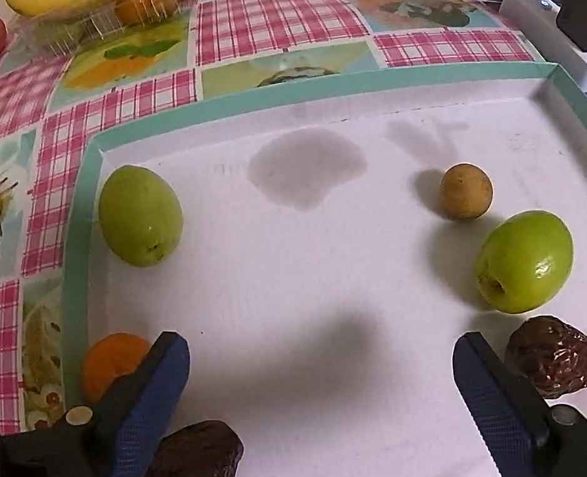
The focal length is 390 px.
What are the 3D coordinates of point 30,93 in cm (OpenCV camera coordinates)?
(-23.0, -12.3, 25.8)

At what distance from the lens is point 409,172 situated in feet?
0.629

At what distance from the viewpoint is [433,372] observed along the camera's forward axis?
146mm

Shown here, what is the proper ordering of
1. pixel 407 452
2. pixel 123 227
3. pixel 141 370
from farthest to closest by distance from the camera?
pixel 123 227 → pixel 407 452 → pixel 141 370

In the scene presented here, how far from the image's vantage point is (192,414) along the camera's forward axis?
14.6cm

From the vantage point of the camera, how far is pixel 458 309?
15.7cm

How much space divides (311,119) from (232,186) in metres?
0.059

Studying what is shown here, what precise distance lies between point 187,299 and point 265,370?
0.159 ft

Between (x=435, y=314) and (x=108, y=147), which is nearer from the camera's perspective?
(x=435, y=314)

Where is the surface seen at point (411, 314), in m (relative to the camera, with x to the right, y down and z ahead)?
(0.051, 0.033, 0.158)

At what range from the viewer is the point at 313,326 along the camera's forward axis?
160mm

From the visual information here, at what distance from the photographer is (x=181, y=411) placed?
0.147 metres

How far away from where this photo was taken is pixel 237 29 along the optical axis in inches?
10.24

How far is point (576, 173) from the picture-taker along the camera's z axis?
0.184 meters

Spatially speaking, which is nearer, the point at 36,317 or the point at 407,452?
the point at 407,452

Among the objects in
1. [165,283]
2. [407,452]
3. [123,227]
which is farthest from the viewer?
[165,283]

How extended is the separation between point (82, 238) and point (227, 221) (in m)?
0.074

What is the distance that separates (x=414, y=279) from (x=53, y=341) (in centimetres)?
18.3

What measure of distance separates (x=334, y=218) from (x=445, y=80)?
0.356 ft

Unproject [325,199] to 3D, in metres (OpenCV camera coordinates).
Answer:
(0.016, -0.019, 0.188)

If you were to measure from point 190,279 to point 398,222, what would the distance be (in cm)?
10.2

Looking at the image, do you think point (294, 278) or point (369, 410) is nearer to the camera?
point (369, 410)

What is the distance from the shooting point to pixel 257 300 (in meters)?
0.167
